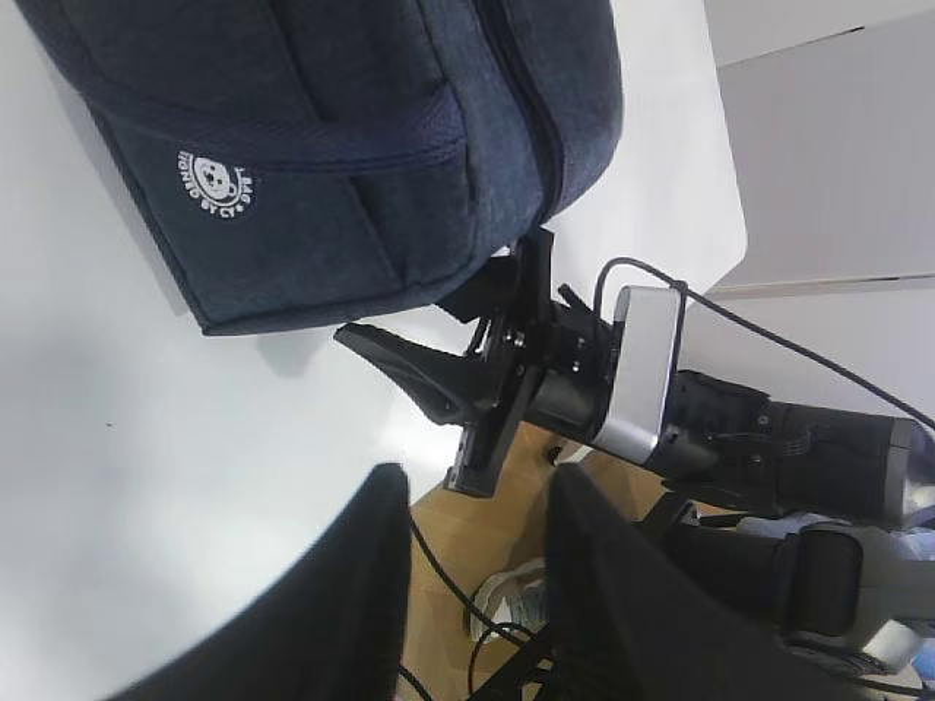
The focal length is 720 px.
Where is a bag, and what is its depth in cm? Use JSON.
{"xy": [348, 145], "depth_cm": 21.2}
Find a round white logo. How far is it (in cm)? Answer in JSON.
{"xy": [222, 189], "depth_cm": 28.6}
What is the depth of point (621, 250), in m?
0.671
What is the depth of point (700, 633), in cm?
7.1
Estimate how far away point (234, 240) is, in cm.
29.6
